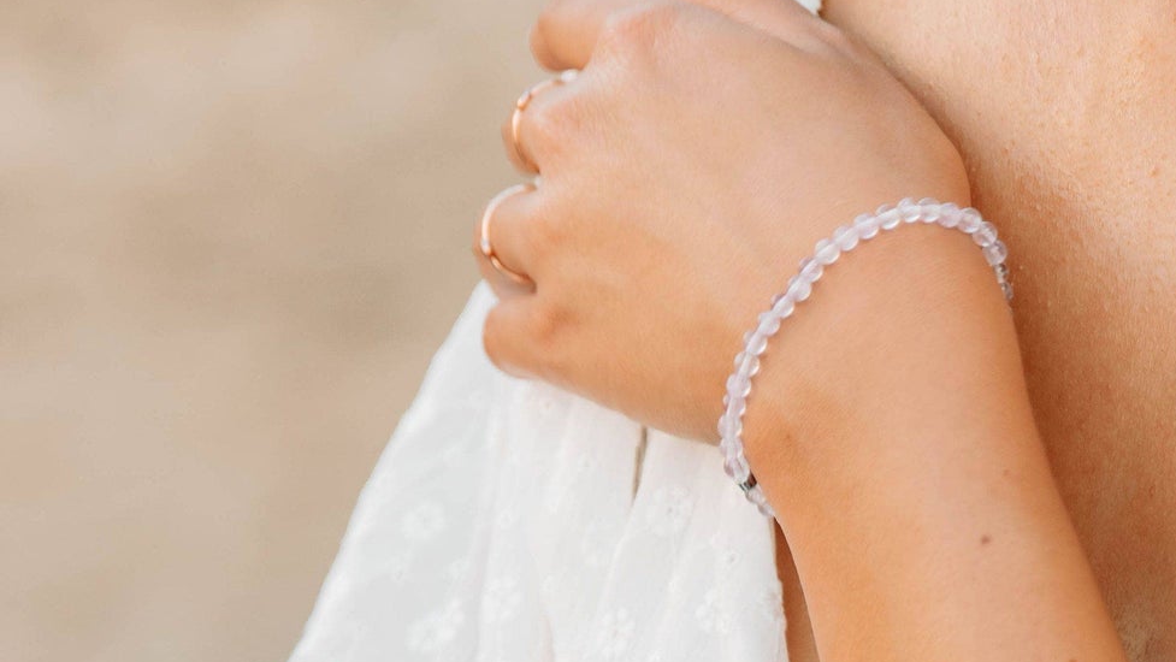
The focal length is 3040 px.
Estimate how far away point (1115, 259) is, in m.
0.57
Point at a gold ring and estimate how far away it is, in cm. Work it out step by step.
Pixel: (489, 244)
Endpoints: (503, 275), (504, 185)
Apparent span = sqrt((504 - 503)^2 + (275 - 185)^2) = 90 px
Physical span: about 1.8 cm
Depth = focal length * physical span / apparent span = 3040 * 1.8 / 90 = 60.8 cm
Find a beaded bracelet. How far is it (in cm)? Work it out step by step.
Pixel: (802, 291)
Endpoints: (719, 424), (962, 205)
Apparent span = sqrt((962 - 719)^2 + (424 - 205)^2) = 327 px
Physical span: about 5.8 cm
Depth = focal length * physical span / apparent span = 3040 * 5.8 / 327 = 53.9 cm
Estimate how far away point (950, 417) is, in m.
0.52
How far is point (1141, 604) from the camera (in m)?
0.55
